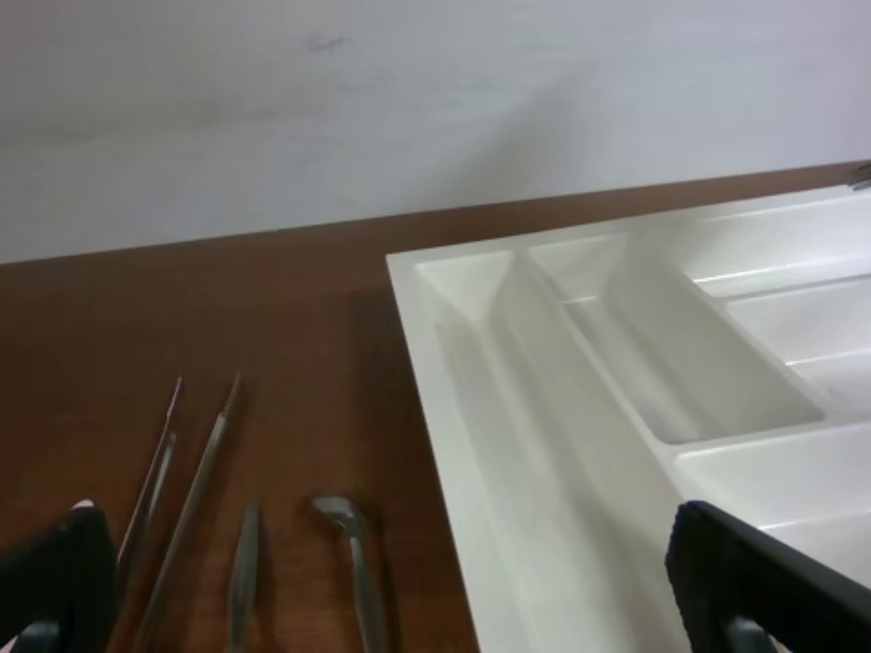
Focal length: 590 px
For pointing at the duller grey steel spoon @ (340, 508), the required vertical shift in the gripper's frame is down.
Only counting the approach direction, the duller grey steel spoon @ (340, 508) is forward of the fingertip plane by 6.2 in.
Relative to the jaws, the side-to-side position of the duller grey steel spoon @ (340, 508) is 1.1 in left.
